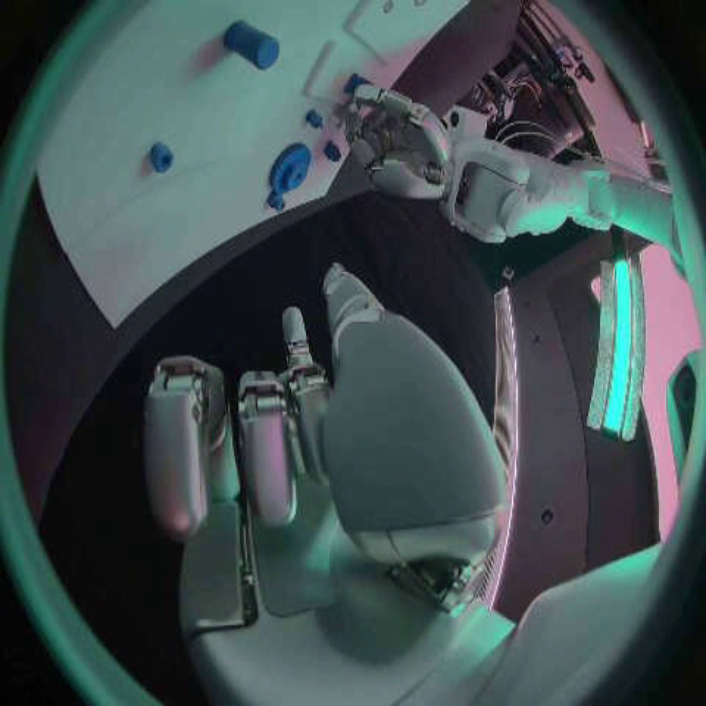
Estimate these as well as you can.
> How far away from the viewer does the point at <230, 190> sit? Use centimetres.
16.1 centimetres
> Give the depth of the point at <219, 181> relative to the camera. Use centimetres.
14.0 centimetres
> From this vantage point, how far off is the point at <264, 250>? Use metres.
0.318 metres
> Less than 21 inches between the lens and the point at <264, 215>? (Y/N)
Y
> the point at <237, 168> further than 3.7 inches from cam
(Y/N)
Y
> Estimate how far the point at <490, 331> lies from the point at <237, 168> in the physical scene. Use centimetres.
241.0 centimetres
